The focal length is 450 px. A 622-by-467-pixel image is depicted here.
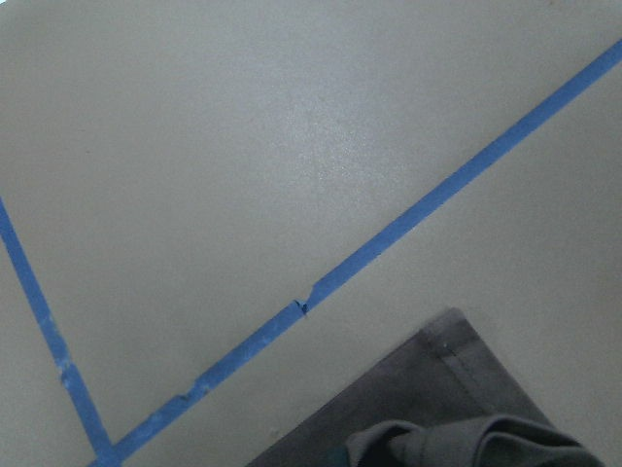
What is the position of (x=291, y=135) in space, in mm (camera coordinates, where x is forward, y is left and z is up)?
(287, 14, 62)

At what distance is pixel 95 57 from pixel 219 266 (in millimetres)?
217

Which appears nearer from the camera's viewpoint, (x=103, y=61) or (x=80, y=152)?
(x=80, y=152)

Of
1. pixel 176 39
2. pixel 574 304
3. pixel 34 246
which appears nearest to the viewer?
pixel 574 304

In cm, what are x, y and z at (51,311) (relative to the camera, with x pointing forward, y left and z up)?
(27.6, 16.0, -4.9)

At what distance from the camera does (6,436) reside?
0.251m

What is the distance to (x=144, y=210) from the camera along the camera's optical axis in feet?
0.951

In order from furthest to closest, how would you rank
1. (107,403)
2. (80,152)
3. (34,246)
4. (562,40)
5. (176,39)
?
(176,39), (80,152), (34,246), (562,40), (107,403)

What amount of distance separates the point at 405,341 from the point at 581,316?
8.3 cm

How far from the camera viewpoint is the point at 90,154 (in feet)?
1.042

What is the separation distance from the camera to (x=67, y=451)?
0.240m

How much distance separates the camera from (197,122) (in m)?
0.308

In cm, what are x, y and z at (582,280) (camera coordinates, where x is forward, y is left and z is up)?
(21.8, -13.1, -2.4)

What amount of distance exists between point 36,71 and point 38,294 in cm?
19.5

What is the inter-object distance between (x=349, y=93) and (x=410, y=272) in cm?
12.6

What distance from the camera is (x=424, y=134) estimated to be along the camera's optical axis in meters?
0.267

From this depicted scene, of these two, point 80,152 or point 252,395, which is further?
point 80,152

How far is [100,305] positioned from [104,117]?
0.142 metres

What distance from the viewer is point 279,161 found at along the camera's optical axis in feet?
0.923

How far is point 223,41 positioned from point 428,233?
0.690 ft

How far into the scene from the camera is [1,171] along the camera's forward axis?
330 mm

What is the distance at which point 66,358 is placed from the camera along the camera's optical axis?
0.857ft
